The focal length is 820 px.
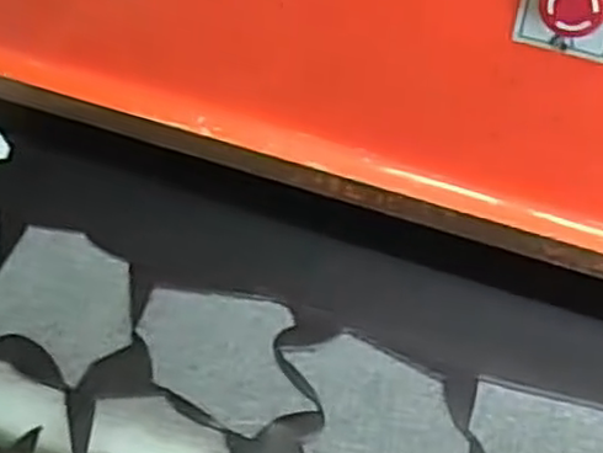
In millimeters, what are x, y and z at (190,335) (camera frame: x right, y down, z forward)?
(-75, 74, 570)

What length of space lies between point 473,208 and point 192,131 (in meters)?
0.219

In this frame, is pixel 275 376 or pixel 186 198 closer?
pixel 275 376

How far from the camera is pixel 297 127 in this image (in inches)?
23.88

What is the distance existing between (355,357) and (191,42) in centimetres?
25.5

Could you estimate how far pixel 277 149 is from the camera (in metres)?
0.613

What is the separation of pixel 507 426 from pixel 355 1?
11.49 inches

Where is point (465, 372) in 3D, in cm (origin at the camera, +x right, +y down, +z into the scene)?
(11.2, 9.9, 55.4)

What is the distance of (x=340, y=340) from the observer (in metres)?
0.573

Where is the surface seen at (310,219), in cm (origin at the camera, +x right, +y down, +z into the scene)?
(0.8, -0.5, 65.7)

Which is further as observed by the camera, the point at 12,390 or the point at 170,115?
the point at 170,115

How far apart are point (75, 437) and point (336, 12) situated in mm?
314

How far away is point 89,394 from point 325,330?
0.527 ft

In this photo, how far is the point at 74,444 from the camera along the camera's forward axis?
1.662 ft

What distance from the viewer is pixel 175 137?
636mm

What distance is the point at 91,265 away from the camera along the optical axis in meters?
0.611

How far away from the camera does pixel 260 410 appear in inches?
20.75

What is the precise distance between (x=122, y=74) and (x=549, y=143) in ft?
1.041

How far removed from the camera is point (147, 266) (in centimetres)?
61.5

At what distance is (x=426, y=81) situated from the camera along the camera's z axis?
1.767 feet

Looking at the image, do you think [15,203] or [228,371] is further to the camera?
[15,203]
